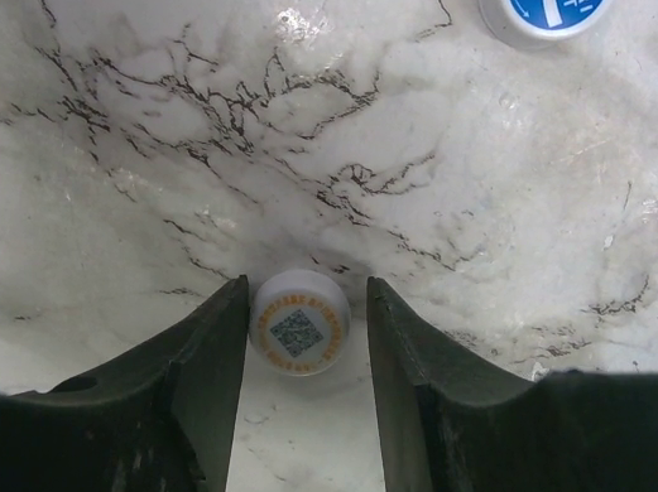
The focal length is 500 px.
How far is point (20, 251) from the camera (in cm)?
15.2
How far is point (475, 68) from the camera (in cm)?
13.5
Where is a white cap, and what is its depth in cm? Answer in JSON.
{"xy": [301, 321], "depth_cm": 14.0}
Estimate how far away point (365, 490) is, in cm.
17.3
